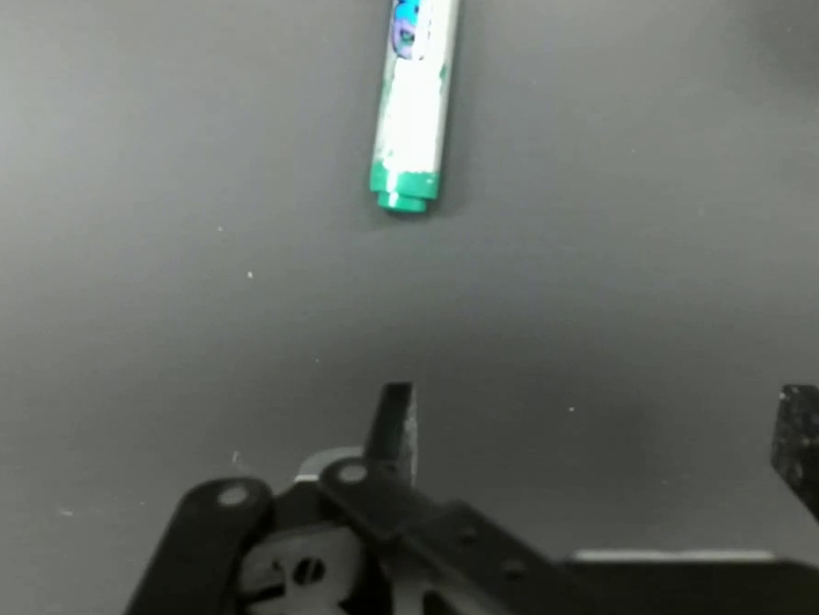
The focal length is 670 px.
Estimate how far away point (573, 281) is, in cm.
21.5
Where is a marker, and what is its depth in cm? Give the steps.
Pixel: (417, 116)
Endpoints: (379, 99), (447, 107)
Apparent span = sqrt((447 - 379)^2 + (107 - 99)^2) = 68 px
Actual span ≈ 1.9 cm
Depth = focal length * actual span / apparent span = 670 * 1.9 / 68 = 18.7 cm
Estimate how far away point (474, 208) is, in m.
0.208
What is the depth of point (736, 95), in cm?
20.6
